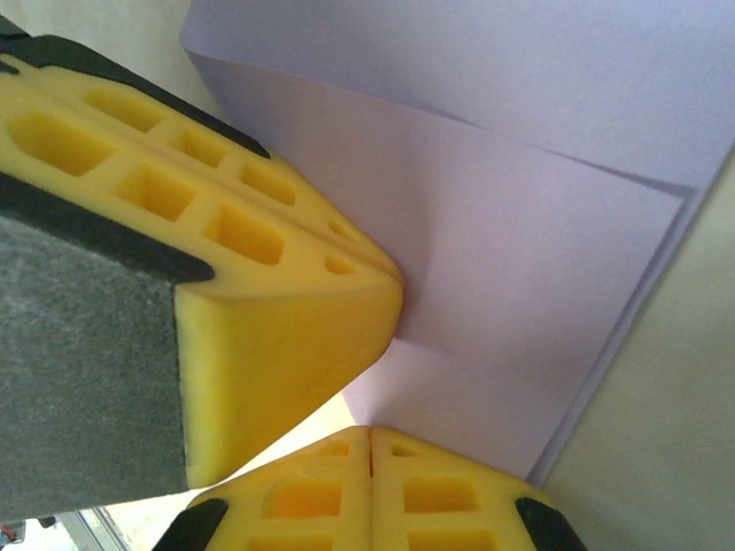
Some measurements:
Please report how much more distance separates the camera from the point at (x=142, y=525) than from the point at (x=424, y=162). [mm] Answer in a sentence. Answer: The front-to-back separation from the point at (x=424, y=162) back to the point at (x=142, y=525) is 121 millimeters.
Estimate the distance that separates the point at (x=217, y=153) and the point at (x=138, y=202). [mm] Answer in a sentence. Answer: As the crow flies, the point at (x=217, y=153) to the point at (x=138, y=202) is 23 millimeters.
What's the range from the camera to the point at (x=443, y=146) in mm? Answer in a sentence. Answer: The point at (x=443, y=146) is at a depth of 70 millimeters.
How far does the point at (x=270, y=435) lie from the point of view of this shot in mm? Answer in a sentence. Answer: The point at (x=270, y=435) sits 66 millimeters from the camera.
From this vantage point, how far off is the point at (x=138, y=202) in mm? Answer in a sentence. Answer: The distance between the lens and the point at (x=138, y=202) is 59 millimeters.
Judging from the image, how far is the point at (x=424, y=162) from the point at (x=373, y=323) in mm? Answer in a sentence. Answer: The straight-line distance between the point at (x=424, y=162) and the point at (x=373, y=323) is 27 millimeters.
Depth reading at the point at (x=217, y=153) in mm? Answer in a sentence. Answer: The range from the camera to the point at (x=217, y=153) is 78 millimeters.
